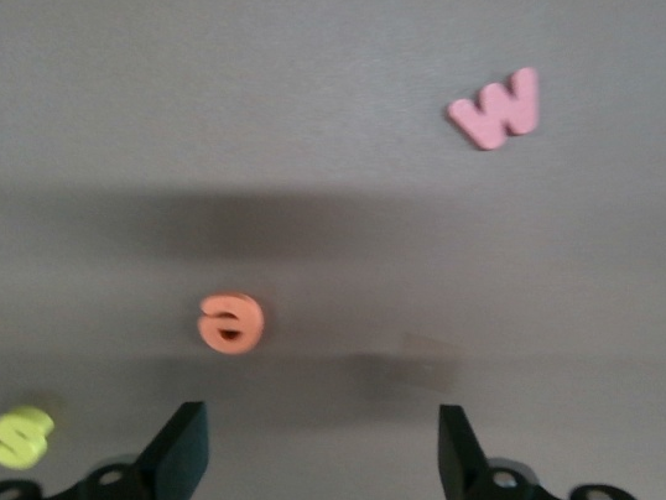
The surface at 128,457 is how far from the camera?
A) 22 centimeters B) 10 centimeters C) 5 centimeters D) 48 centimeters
A
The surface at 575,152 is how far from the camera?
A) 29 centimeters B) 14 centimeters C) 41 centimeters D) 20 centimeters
D
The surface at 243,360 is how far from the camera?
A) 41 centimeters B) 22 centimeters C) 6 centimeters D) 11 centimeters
B
